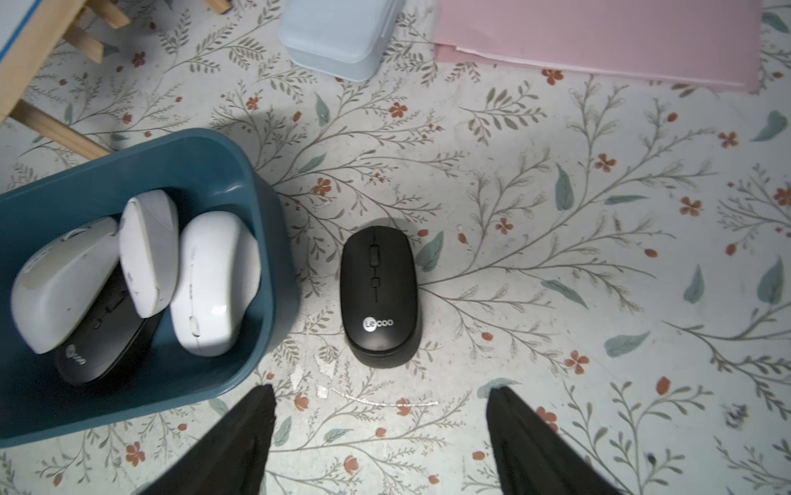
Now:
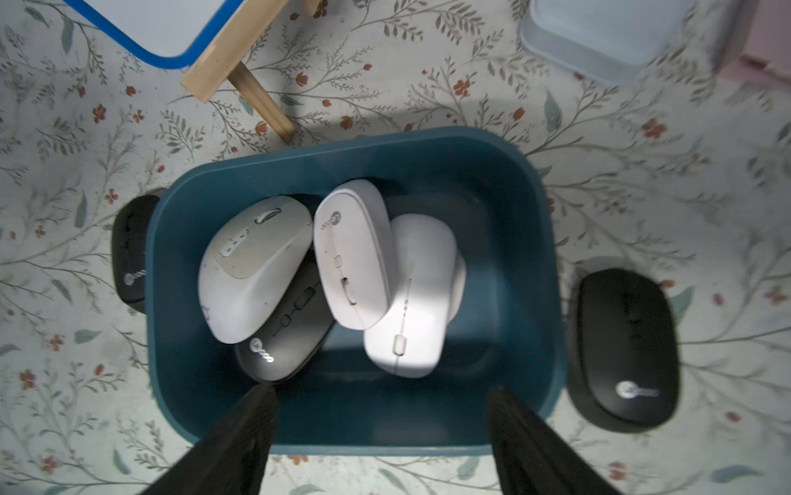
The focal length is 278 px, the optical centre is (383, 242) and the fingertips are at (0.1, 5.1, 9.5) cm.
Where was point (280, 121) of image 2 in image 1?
[96, 152]
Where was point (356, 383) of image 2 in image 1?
[178, 371]
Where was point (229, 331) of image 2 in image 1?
[38, 341]
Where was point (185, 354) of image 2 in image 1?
[8, 374]
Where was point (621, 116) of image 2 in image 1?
[373, 105]
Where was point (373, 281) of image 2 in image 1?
[144, 269]
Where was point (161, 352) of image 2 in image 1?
out of view
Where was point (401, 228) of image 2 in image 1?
[191, 225]
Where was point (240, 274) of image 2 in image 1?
[34, 284]
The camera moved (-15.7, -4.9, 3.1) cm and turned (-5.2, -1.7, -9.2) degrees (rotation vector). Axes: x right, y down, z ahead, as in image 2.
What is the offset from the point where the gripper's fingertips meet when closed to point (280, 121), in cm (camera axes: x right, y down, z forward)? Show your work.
Match in image 1: (96, 152)
Lens distortion: small
Corrected for the turn = (96, 152) rotated by (5.2, 1.7, 9.2) degrees = (121, 81)
Parallax in x = 121 − 280 = -159 px
Pixels from centre = 121 − 383 = -262 px
Depth = (focal length × move right − pixels from centre × move ahead) ÷ parallax = (278 × (-15.7) − (-262) × 3.1) ÷ (-159) = (-4364.6 − (-812.2)) ÷ (-159) = -3552.4 ÷ (-159) = 22.3 cm
Right of the camera ≈ -8.2 cm
Down from the camera ≈ -9.1 cm
Offset = (right, down, depth) − fingertips = (-8.2, -9.1, 22.3) − (0.1, 5.1, 9.5) = (-8.3, -14.2, 12.8) cm
If I closed now, would that point be between the fingertips? no
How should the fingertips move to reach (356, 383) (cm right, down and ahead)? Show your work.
Match in image 1: (178, 371)
Lens distortion: small
Corrected for the turn = (178, 371) rotated by (5.2, 1.7, 9.2) degrees = (182, 308)
Parallax in x = 182 − 356 = -174 px
Pixels from centre = 182 − 383 = -201 px
Depth = (focal length × move right − pixels from centre × move ahead) ÷ parallax = (278 × (-15.7) − (-201) × 3.1) ÷ (-174) = (-4364.6 − (-623.1)) ÷ (-174) = -3741.5 ÷ (-174) = 21.5 cm
Right of the camera ≈ -2.1 cm
Down from the camera ≈ 10.2 cm
Offset = (right, down, depth) − fingertips = (-2.1, 10.2, 21.5) − (0.1, 5.1, 9.5) = (-2.2, 5.1, 12.0) cm
If I closed now, would that point be between the fingertips? no
